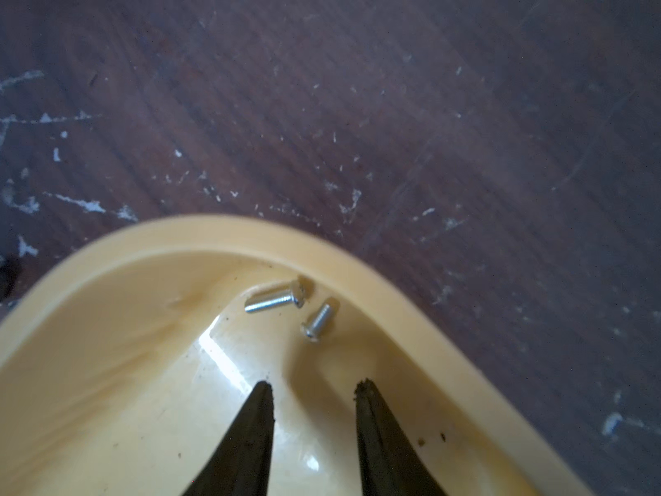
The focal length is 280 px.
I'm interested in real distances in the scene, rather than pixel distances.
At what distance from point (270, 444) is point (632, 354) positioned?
0.425 ft

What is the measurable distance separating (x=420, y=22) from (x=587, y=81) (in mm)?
61

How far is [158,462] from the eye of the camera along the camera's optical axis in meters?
0.11

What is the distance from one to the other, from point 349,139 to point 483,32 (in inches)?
2.32

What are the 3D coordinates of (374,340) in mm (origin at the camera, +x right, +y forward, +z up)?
(16, 108, -33)

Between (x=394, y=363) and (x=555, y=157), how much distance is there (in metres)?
0.09

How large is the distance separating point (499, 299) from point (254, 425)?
9.2 cm

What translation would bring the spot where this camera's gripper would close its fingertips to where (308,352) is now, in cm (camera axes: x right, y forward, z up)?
(-0.2, 1.3, 1.1)

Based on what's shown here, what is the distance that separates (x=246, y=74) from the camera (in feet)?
0.35

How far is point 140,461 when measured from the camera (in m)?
0.11

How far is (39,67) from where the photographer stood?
0.11m

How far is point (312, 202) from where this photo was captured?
0.11 meters

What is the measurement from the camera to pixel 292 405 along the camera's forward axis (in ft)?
0.36

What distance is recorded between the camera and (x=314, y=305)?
0.11m

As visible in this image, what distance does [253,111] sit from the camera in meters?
0.11

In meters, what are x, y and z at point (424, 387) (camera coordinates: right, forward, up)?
(0.035, 0.108, -0.049)

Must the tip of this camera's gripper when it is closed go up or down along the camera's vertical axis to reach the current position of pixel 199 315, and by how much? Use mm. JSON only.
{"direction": "up", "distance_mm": 23}

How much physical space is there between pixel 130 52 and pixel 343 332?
13.9cm

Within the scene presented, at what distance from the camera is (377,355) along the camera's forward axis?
4.26 inches

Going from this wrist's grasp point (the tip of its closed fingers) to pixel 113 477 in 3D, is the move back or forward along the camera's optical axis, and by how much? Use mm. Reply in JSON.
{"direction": "forward", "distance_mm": 18}

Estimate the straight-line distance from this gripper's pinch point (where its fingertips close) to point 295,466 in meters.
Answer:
0.03

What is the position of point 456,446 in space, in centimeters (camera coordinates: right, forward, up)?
(4.6, 10.8, -6.8)
